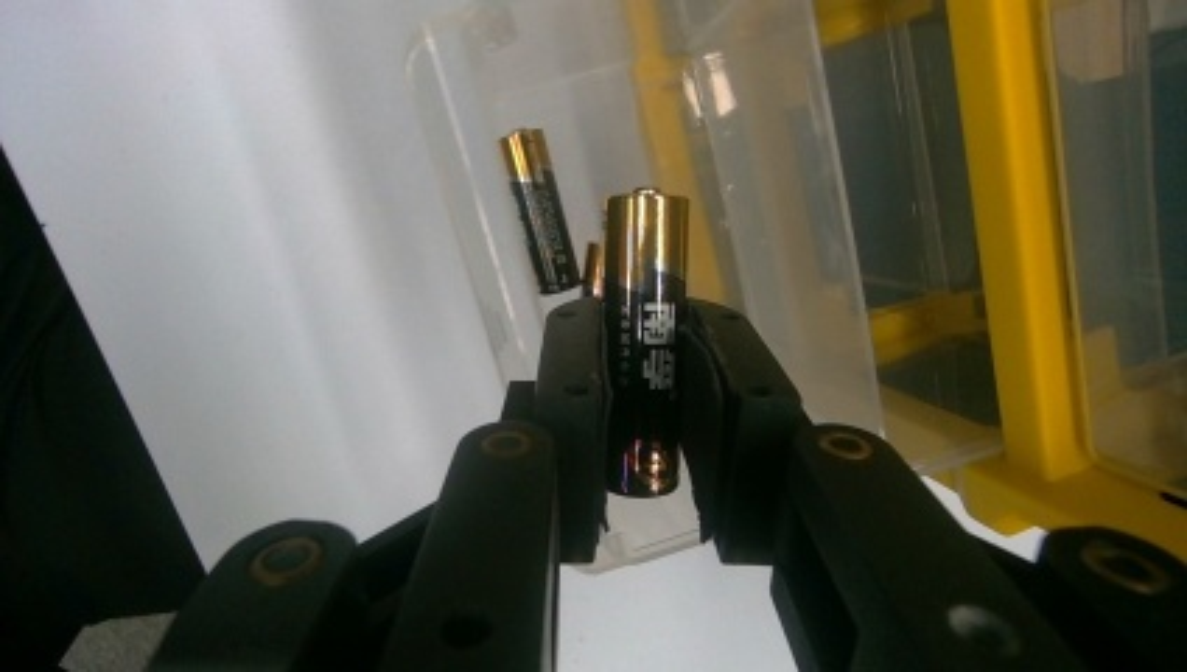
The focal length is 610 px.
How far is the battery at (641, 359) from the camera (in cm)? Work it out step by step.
True span ≈ 5.4 cm
Endpoints: (637, 497), (648, 189)
Apparent span = √((648 − 637)² + (497 − 189)²) = 308 px
Depth = focal length × true span ÷ apparent span = 610 × 5.4 ÷ 308 = 10.7 cm
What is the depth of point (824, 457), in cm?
7.0
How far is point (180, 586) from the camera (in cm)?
39.5
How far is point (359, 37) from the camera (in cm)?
28.2
